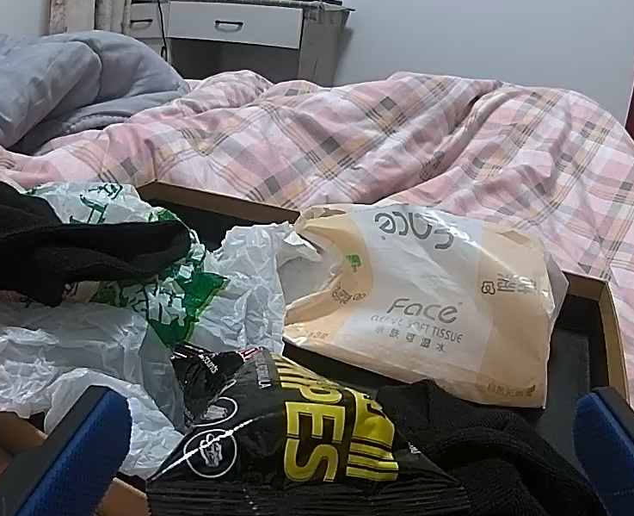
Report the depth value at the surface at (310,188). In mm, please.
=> 462 mm
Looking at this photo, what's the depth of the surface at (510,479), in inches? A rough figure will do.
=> 5 in
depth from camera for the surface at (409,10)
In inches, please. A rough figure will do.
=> 77 in
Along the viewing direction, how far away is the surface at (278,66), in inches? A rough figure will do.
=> 74 in
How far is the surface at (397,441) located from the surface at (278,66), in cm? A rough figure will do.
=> 190 cm
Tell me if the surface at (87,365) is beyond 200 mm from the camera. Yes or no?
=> no
